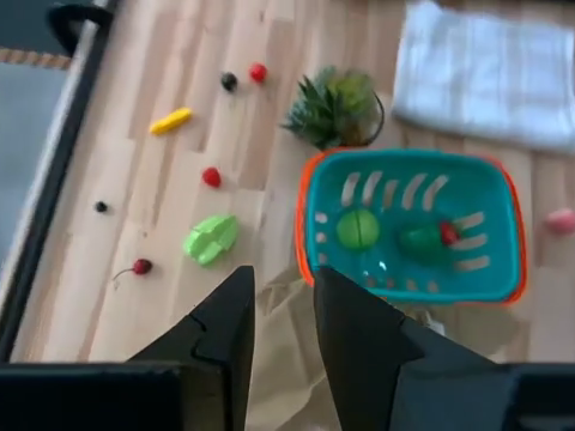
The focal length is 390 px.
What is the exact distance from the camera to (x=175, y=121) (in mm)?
539

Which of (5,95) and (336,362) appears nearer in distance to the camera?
(336,362)

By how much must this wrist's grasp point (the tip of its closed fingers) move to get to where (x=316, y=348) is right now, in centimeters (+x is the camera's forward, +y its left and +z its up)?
(33.2, -3.2, -13.1)

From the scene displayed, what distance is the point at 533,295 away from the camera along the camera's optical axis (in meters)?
0.511

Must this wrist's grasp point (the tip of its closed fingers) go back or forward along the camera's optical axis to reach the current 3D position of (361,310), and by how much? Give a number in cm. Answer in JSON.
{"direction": "back", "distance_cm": 3.1}

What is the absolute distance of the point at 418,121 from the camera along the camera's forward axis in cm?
55.2

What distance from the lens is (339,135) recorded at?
0.463m

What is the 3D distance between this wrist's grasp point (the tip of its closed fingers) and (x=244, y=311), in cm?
3.5

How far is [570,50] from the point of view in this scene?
1.968ft

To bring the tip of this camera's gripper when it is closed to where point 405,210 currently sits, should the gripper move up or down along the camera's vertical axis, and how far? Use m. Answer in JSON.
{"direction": "up", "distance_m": 0.027}

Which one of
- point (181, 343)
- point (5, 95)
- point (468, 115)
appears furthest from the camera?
point (5, 95)

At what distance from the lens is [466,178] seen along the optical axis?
47.1 cm

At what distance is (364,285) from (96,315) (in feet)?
1.101

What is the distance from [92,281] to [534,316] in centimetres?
55.8

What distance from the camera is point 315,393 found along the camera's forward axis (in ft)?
1.351

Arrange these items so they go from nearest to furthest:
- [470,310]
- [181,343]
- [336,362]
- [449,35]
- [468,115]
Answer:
[181,343] → [336,362] → [470,310] → [468,115] → [449,35]

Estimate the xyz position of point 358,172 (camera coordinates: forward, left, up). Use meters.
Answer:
(0.468, -0.083, 0.050)

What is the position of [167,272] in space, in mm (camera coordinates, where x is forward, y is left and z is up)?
(487, 155, -73)

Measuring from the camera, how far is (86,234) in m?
0.494

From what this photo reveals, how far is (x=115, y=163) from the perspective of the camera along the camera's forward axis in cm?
52.5

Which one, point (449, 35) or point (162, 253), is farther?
point (449, 35)

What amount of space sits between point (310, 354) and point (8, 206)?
1452 millimetres

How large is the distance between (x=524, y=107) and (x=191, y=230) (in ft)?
1.598

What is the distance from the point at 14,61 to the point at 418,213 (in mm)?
1828

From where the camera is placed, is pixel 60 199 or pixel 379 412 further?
pixel 60 199

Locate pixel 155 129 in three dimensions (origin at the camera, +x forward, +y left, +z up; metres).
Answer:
(0.536, 0.188, 0.121)

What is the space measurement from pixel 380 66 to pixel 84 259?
19.90 inches
